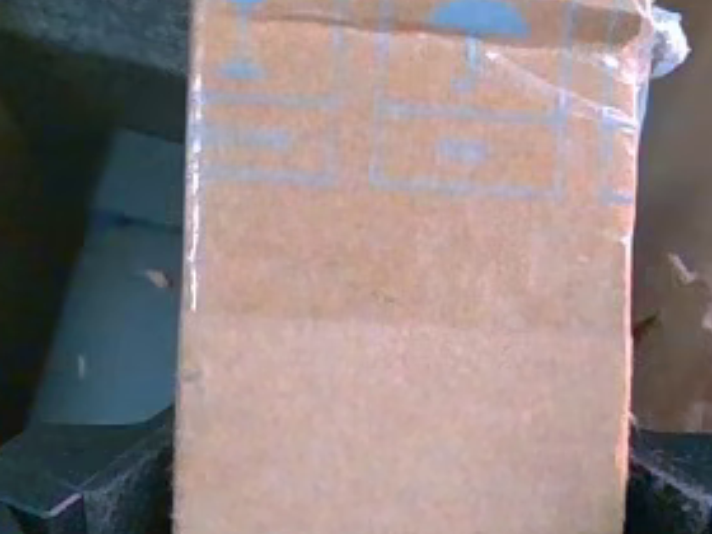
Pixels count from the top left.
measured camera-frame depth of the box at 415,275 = 121 millimetres
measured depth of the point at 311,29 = 121 millimetres
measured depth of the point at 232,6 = 120 millimetres
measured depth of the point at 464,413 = 120 millimetres
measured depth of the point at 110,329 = 507 millimetres
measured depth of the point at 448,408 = 120 millimetres
